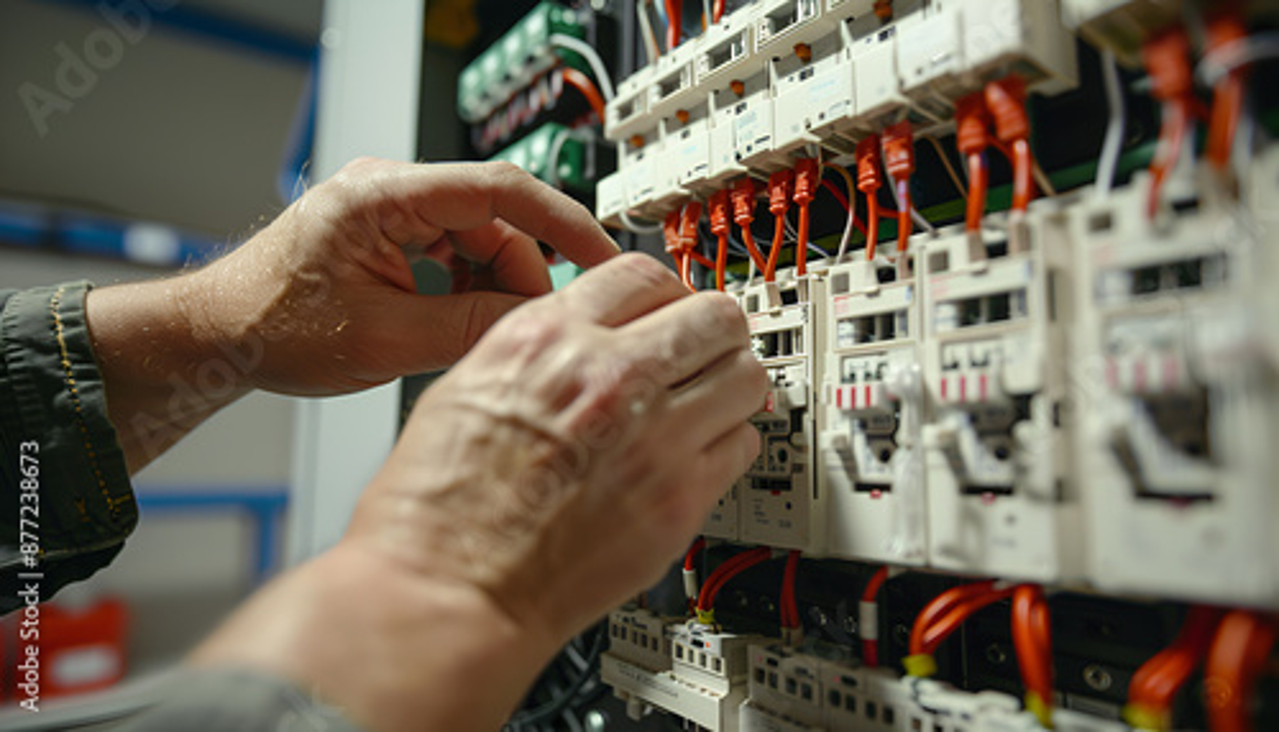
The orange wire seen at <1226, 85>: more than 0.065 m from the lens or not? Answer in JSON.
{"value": true}
